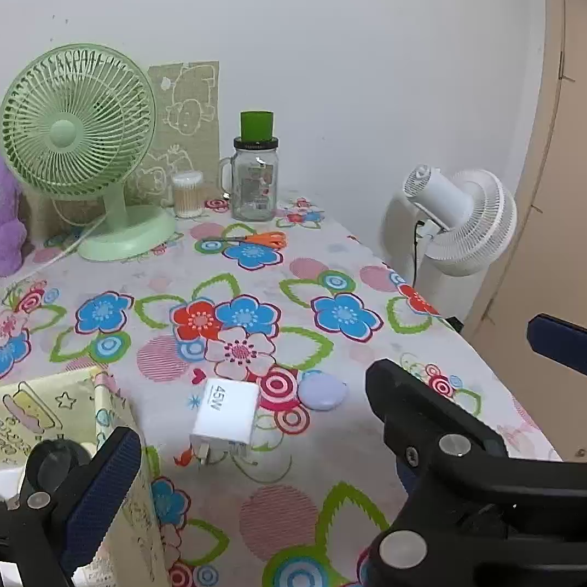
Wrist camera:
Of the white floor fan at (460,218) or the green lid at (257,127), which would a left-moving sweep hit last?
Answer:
The green lid
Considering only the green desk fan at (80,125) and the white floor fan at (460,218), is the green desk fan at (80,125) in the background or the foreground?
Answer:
The foreground
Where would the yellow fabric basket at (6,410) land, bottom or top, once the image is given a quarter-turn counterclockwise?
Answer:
Bottom
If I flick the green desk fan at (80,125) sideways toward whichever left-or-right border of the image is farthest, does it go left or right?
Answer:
Right
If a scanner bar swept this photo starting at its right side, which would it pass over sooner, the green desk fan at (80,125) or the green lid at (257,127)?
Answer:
The green lid
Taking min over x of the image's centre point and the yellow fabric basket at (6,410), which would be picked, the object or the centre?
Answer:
The object
